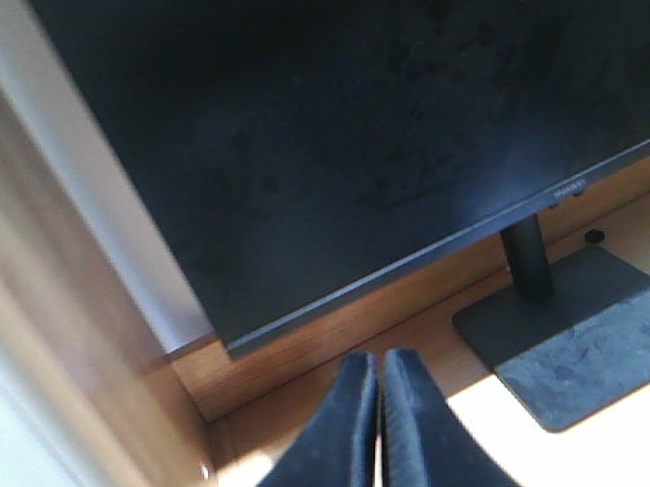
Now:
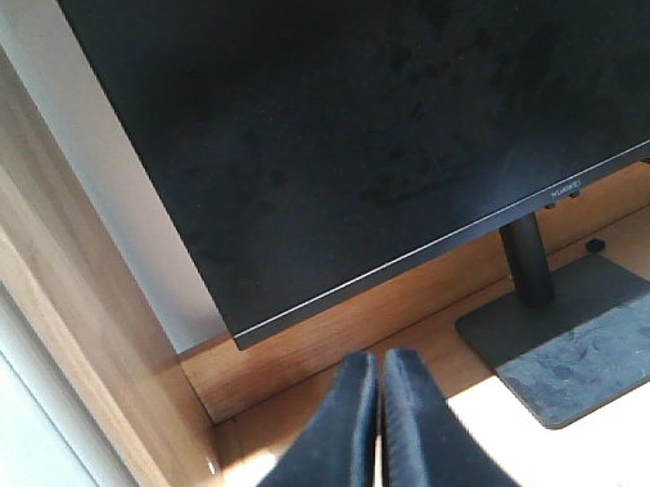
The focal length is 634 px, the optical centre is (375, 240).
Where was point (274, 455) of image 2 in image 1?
[270, 457]
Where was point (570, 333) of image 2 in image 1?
[571, 331]
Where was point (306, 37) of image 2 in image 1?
[298, 35]
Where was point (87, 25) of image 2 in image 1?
[62, 25]
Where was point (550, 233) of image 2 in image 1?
[550, 227]
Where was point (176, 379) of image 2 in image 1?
[166, 380]
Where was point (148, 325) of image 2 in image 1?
[136, 328]
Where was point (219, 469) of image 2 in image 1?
[212, 471]
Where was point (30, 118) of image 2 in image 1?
[5, 117]
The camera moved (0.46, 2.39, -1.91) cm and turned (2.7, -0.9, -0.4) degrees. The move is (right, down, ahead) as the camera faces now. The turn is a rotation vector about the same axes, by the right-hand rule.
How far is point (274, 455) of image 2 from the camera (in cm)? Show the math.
In image 1: (270, 457)
Lens distortion: small
With the camera's turn undone = (270, 457) rotated by (-2.7, 0.9, 0.4) degrees = (277, 490)
Parallax in y = 490 - 455 = 35 px
Pixels from centre = 490 - 240 = 250 px
Depth = (focal length * move down - pixels from centre * move ahead) / parallax = (634 * 2.39 - 250 * (-1.91)) / 35 = (1515.26 - (-477.5)) / 35 = 1992.76 / 35 = 56.9 cm
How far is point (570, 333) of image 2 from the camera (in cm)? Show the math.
In image 1: (571, 331)
Lens distortion: small
With the camera's turn undone = (571, 331) rotated by (-2.7, 0.9, 0.4) degrees = (583, 364)
Parallax in y = 364 - 333 = 31 px
Pixels from centre = 364 - 240 = 124 px
Depth = (focal length * move down - pixels from centre * move ahead) / parallax = (634 * 2.39 - 124 * (-1.91)) / 31 = (1515.26 - (-236.84)) / 31 = 1752.1 / 31 = 56.5 cm
